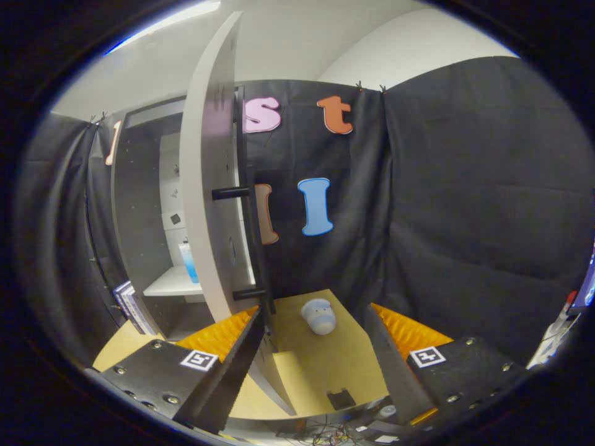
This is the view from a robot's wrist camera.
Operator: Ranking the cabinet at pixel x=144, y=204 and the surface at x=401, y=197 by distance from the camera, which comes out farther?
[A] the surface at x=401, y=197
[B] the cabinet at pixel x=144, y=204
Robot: A
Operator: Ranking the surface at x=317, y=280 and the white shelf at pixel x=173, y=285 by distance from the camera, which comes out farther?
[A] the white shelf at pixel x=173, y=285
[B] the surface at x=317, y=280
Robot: B
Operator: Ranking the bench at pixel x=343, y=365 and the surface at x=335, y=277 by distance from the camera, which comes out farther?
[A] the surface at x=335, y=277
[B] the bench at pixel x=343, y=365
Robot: A
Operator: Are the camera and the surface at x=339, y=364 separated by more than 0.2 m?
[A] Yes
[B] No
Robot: A
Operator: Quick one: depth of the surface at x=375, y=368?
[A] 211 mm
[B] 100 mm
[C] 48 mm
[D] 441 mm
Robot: D
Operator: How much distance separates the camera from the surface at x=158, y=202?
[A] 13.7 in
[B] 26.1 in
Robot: B
